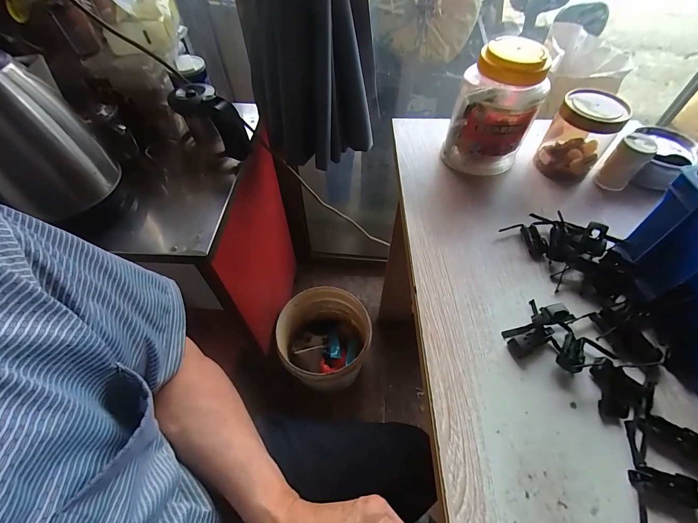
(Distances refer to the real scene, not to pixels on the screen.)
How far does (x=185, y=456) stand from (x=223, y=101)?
47.8 centimetres

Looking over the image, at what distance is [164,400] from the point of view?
332mm

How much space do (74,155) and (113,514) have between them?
45.2cm

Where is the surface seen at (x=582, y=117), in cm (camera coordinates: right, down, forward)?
(33.2, -20.5, 45.7)

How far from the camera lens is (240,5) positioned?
527mm

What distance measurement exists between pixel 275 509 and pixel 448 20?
115.6 cm

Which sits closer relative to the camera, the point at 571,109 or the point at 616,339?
the point at 616,339

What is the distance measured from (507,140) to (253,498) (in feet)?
1.689

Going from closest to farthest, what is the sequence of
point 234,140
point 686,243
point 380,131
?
1. point 686,243
2. point 234,140
3. point 380,131

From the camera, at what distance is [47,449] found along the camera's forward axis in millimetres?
188

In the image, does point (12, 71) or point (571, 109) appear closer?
point (12, 71)

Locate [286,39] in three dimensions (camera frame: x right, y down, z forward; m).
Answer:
(-0.094, -0.338, 0.495)

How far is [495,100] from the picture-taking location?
45.1 centimetres

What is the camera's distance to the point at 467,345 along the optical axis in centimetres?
35.8

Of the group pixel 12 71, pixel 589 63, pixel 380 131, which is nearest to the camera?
pixel 12 71

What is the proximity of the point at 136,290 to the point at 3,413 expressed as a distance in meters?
0.159

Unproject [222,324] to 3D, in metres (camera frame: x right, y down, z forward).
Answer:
(-0.302, 0.151, 0.804)

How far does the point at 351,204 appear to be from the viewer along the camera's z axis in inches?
49.51

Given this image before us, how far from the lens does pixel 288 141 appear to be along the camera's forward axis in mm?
844

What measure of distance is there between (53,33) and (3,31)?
69 millimetres

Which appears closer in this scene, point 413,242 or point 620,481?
point 620,481

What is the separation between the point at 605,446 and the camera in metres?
0.302

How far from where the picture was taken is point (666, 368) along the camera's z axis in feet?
1.135
